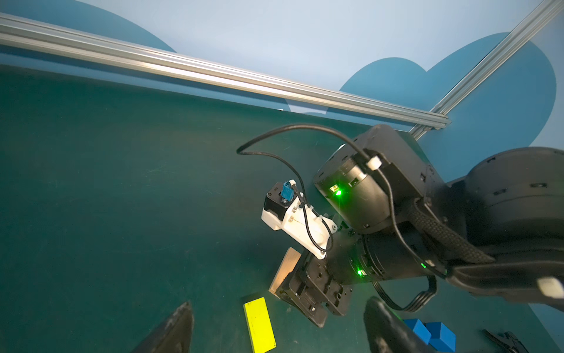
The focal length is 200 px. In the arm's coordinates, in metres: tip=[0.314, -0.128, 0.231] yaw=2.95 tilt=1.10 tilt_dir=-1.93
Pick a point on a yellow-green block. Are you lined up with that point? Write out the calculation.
Yellow-green block: pixel (259, 339)
Going straight down, the gripper lands at: (224, 331)
Offset right in the image ~ 0.045 m
Offset up in the image ~ -0.008 m
Image right, in the arm's axes = (cos(yaw), sin(yaw)) = (cos(2.95), sin(2.95)) = (-0.982, 0.190)
Image up, in the arm's axes = (-sin(yaw), cos(yaw)) = (-0.190, -0.982)
Move = offset right * image right + offset up * image up = 0.045 * (-0.982, 0.190) + (-0.008) * (-0.190, -0.982) = (-0.043, 0.016) m
Goal = tip + move = (0.314, -0.128) + (-0.043, 0.016) = (0.271, -0.112) m
Distance to move = sqrt((-0.043)**2 + 0.016**2) = 0.046 m
Lined up (within 0.02 m)? 0.046 >= 0.02, so no
